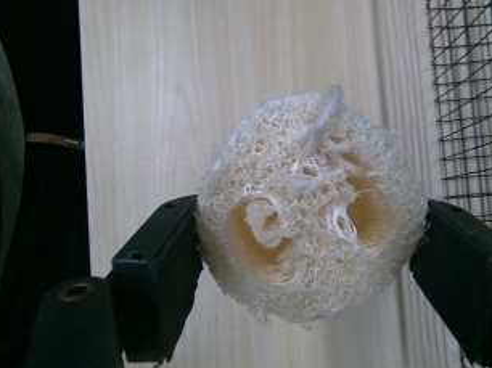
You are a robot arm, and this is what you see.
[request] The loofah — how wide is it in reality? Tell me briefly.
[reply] Roughly 0.048m.
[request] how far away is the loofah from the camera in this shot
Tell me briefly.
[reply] Around 0.075m.
